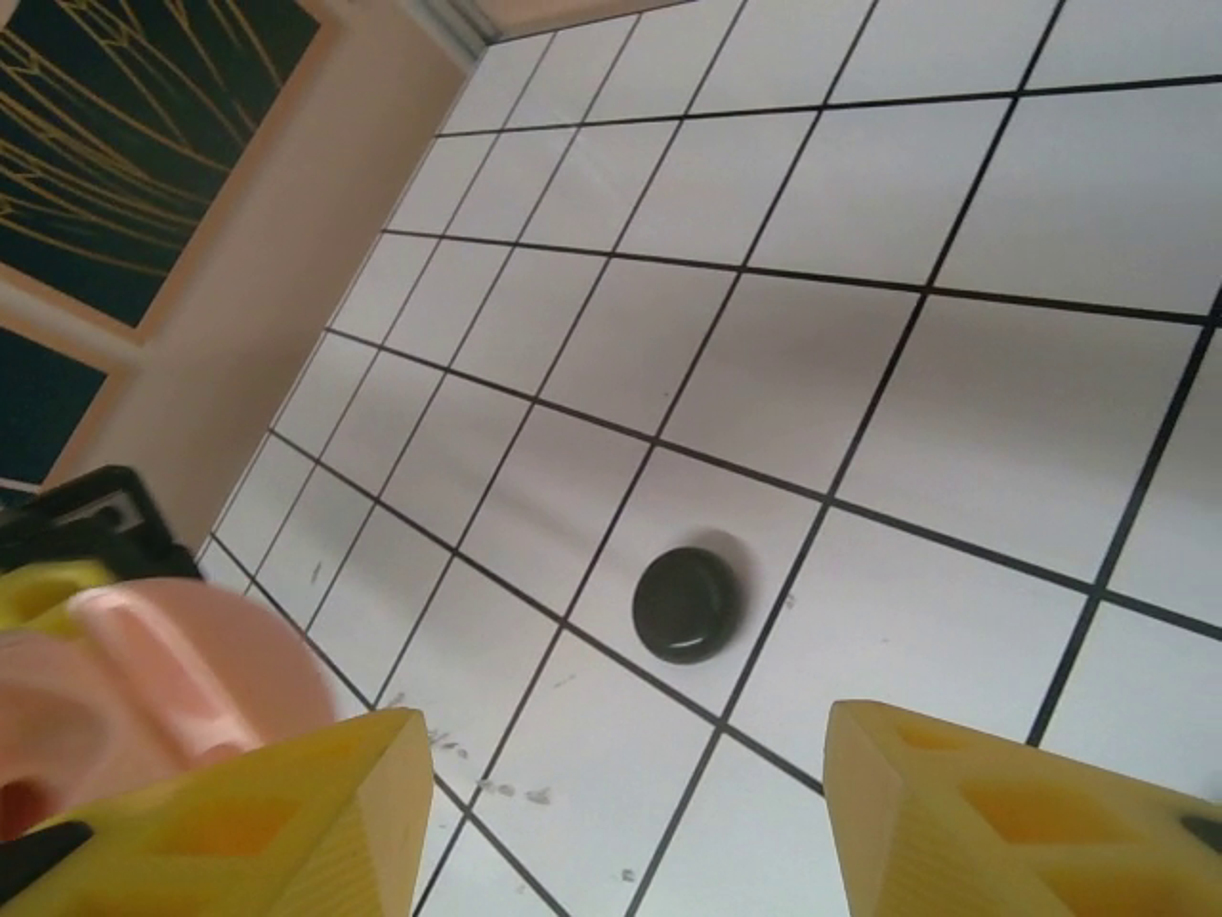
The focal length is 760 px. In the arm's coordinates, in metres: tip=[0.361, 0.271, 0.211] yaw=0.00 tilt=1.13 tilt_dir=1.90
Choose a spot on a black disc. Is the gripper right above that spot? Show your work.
Black disc: pixel (684, 602)
Where the gripper would land: (994, 853)
Offset right in the image ≈ -0.091 m
Offset up in the image ≈ 0.098 m
Image right, in the arm's axes = (cos(yaw), sin(yaw)) = (cos(0.00), sin(0.00)) = (1.000, 0.000)
Image up, in the arm's axes = (-sin(yaw), cos(yaw)) = (0.000, 1.000)
Move = offset right × image right + offset up × image up = -0.091 × (1.000, 0.000) + 0.098 × (0.000, 1.000) = (-0.091, 0.098) m
Target = tip + move = (0.361, 0.271) + (-0.091, 0.098) = (0.270, 0.369) m
Length of the move = √((-0.091)² + 0.098²) = 0.134 m
Lined up (within 0.02 m)? 0.134 ≥ 0.02, so no
